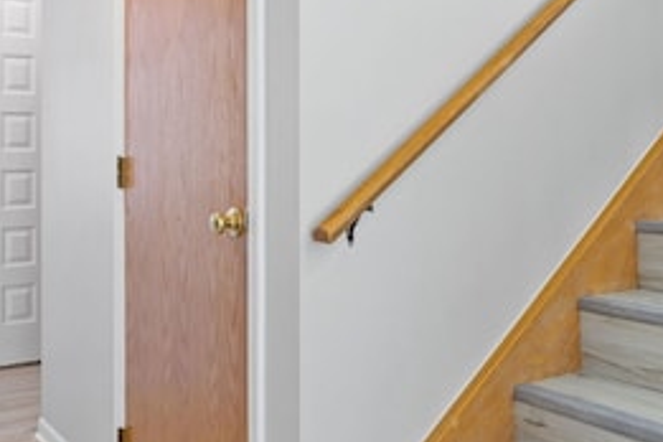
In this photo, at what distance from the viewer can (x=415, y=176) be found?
187cm

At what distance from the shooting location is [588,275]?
7.27 feet

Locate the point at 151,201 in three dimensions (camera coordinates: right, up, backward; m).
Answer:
(-0.53, 0.06, -2.53)

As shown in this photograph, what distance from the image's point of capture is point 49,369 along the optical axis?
3.45m

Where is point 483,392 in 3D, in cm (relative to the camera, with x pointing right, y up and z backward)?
(36, -39, -200)

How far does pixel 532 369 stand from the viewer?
2.10 metres

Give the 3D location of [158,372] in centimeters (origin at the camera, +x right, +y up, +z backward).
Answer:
(-50, -43, -252)

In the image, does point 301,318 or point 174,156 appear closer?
point 301,318

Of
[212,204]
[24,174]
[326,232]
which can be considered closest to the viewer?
[326,232]

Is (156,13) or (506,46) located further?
(156,13)

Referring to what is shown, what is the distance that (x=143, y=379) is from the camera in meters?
2.62

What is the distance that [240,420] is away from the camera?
205cm

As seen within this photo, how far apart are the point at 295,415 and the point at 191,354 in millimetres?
607

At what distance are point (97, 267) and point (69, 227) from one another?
12.9 inches

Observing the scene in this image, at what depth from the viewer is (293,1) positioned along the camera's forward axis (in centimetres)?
172

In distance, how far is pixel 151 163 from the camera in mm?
2522

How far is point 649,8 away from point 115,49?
1.64m

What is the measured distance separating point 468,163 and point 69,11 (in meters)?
1.83

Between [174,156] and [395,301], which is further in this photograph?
[174,156]

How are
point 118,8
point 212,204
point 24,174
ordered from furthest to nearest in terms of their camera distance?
1. point 24,174
2. point 118,8
3. point 212,204

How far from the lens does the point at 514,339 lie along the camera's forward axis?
2.06 m

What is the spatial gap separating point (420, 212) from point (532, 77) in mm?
489

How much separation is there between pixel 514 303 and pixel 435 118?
0.55 m
